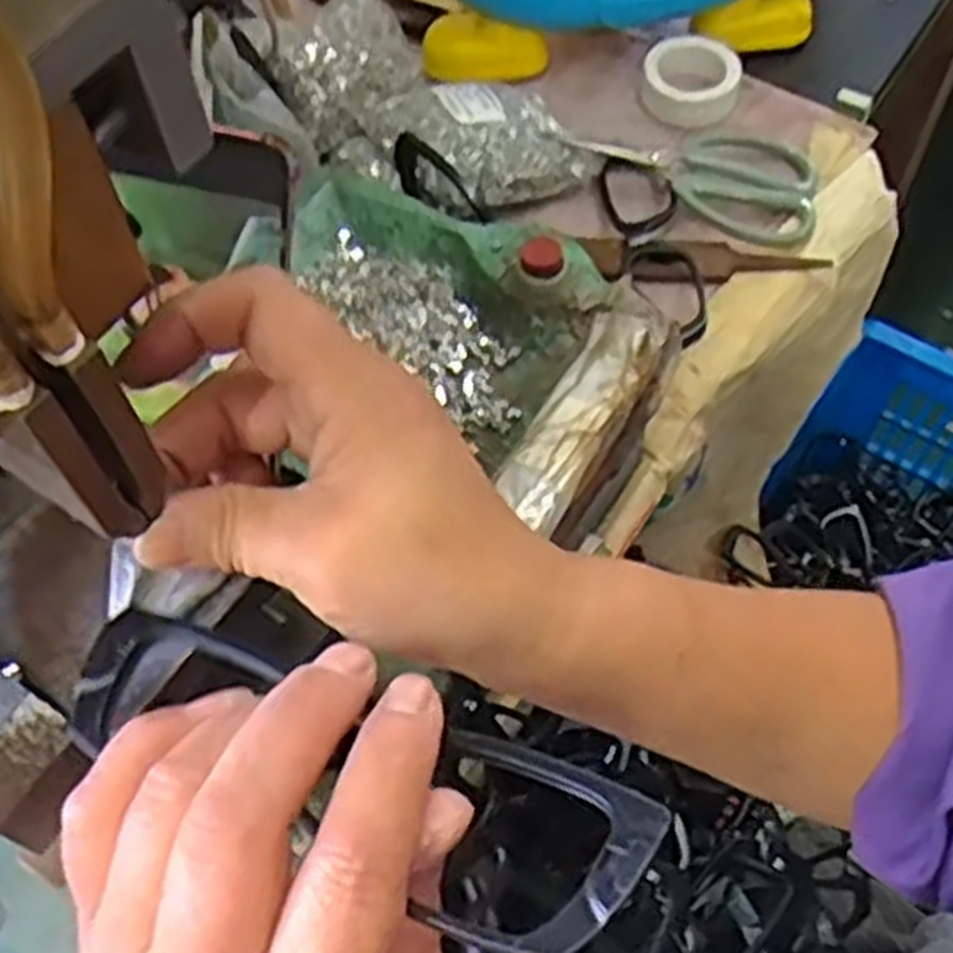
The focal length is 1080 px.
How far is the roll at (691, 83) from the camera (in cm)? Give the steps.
Endpoints: (640, 82), (741, 82)
True span ≈ 5.8 cm
Span in the image = 741 − 640 = 101 px
Depth = focal length × true span / span in the image = 1080 × 5.8 / 101 = 62.0 cm
